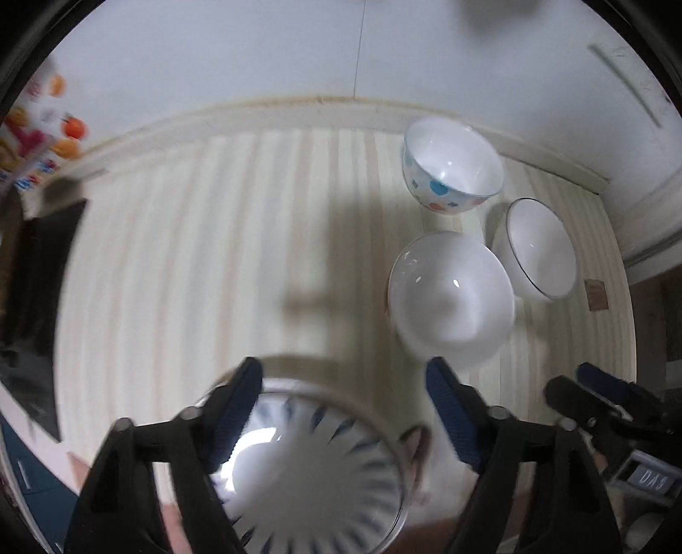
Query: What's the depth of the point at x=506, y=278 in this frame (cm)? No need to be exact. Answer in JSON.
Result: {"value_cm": 22}
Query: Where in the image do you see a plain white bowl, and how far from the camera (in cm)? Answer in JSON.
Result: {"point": [452, 298], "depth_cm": 25}
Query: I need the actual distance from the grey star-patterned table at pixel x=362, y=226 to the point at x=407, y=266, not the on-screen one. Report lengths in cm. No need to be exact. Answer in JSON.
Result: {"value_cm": null}
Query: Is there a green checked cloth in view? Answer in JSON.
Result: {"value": false}
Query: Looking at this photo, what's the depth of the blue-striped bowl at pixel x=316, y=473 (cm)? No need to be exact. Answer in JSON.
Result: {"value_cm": 18}
